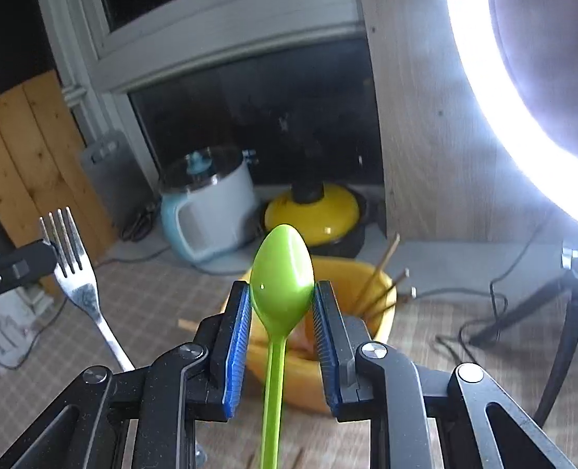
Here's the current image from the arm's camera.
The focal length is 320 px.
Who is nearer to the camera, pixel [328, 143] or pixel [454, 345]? pixel [454, 345]
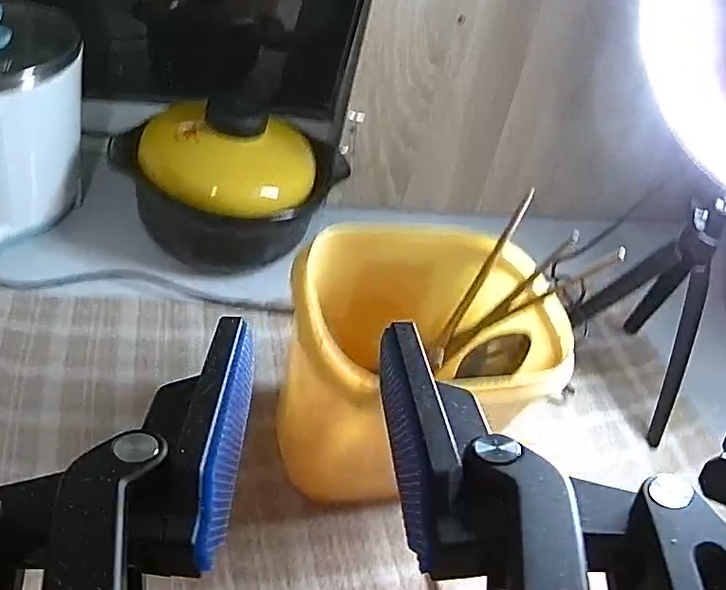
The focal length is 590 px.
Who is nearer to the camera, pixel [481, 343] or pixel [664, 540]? pixel [664, 540]
